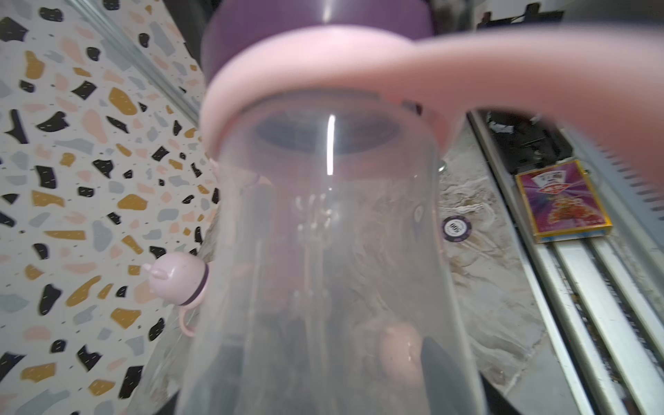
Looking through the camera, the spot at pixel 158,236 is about 60.2 centimeters away.
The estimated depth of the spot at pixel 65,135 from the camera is 48.5 centimeters.
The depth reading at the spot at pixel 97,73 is 55.2 centimeters.
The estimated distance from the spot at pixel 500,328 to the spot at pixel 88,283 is 71.4 centimeters.
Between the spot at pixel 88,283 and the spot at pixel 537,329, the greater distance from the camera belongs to the spot at pixel 88,283.
